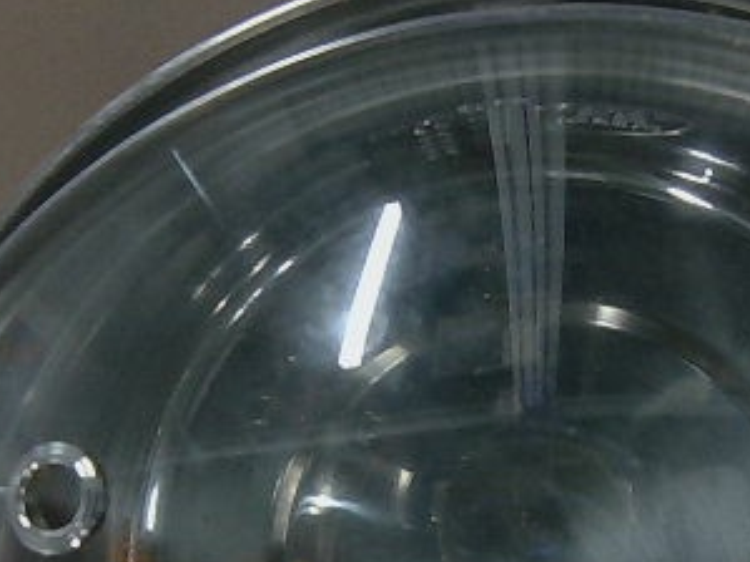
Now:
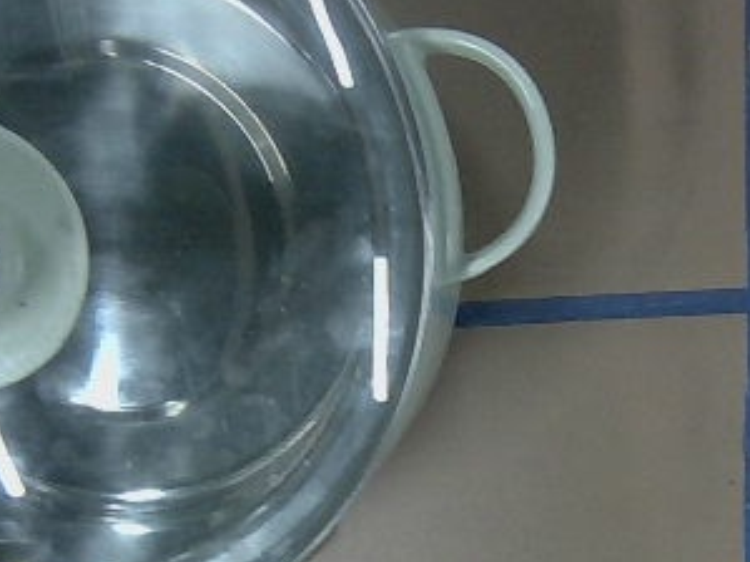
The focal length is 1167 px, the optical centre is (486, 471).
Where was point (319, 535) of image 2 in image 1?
out of view
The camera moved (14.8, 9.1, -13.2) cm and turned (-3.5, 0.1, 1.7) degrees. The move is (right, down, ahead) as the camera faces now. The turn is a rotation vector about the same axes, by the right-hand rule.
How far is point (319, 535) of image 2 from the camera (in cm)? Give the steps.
Same point in image 1: out of view, so can't triangulate
Estimated depth ≈ 35.2 cm
